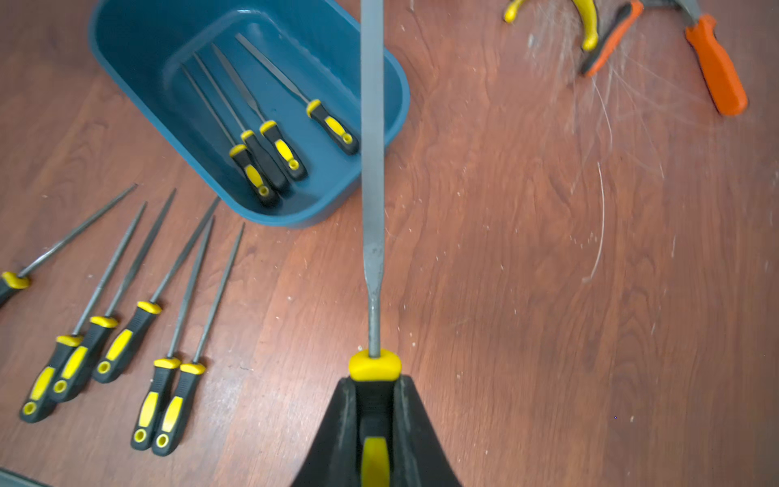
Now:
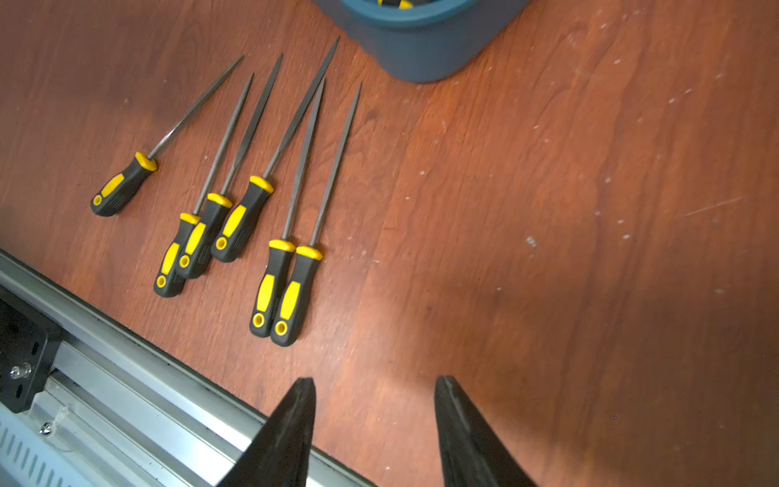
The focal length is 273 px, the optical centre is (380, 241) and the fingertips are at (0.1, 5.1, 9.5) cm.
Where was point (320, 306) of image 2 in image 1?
[202, 412]
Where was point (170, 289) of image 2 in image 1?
[40, 414]
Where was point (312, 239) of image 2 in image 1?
[196, 355]
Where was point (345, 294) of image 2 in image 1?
[224, 398]
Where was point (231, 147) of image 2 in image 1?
[119, 269]
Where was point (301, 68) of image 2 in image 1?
[193, 203]
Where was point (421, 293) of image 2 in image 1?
[285, 393]
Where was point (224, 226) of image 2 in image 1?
[108, 349]
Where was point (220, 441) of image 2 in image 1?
out of view
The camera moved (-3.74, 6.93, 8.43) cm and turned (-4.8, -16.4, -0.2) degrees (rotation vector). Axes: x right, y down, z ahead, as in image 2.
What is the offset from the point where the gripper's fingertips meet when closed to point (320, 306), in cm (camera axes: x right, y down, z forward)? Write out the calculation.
Match in image 1: (202, 412)
Lens distortion: small, but non-square pixels can throw off triangulation
Estimated depth ≈ 18.7 cm
Right of the camera ≈ -4.1 cm
Down from the camera ≈ 4.2 cm
Offset = (right, down, depth) − fingertips = (-4.1, 4.2, 18.7) − (0.1, 5.1, 9.5) = (-4.2, -0.9, 9.2) cm
Is that point where the fingertips would close? no
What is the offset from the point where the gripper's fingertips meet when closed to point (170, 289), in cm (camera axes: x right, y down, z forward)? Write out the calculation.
Match in image 1: (40, 414)
Lens distortion: small, but non-square pixels can throw off triangulation
Estimated depth ≈ 20.3 cm
Right of the camera ≈ -15.6 cm
Down from the camera ≈ 3.4 cm
Offset = (right, down, depth) − fingertips = (-15.6, 3.4, 20.3) − (0.1, 5.1, 9.5) = (-15.7, -1.7, 10.8) cm
Is that point where the fingertips would close? no
